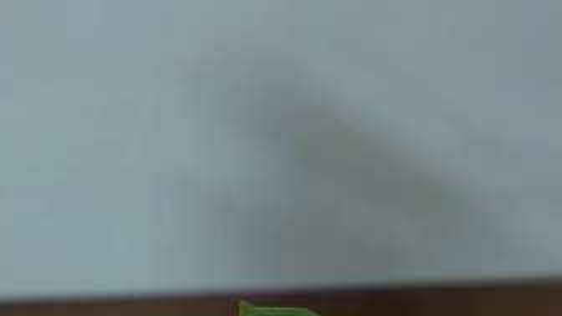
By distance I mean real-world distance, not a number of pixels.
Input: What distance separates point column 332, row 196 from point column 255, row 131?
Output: Approx. 9.5 centimetres
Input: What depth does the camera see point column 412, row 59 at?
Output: Approx. 34.1 centimetres
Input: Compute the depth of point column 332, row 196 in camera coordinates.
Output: Approx. 42.4 centimetres
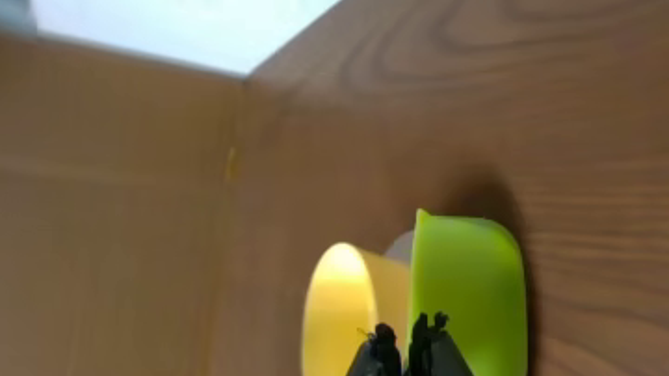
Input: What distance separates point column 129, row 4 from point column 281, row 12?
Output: Approx. 22.1 centimetres
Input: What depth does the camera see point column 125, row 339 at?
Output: Approx. 106.3 centimetres
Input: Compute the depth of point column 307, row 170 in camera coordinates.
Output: Approx. 73.0 centimetres
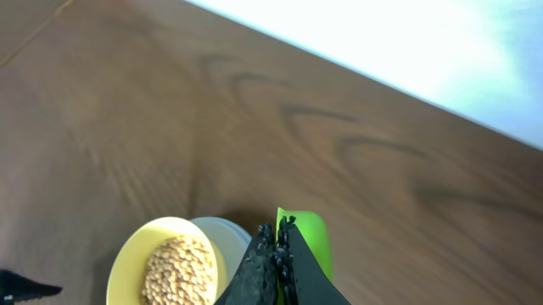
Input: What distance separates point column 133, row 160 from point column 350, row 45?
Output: Approx. 36.4 centimetres
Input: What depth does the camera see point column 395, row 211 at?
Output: Approx. 30.0 centimetres
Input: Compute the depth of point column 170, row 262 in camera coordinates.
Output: Approx. 29.3 centimetres
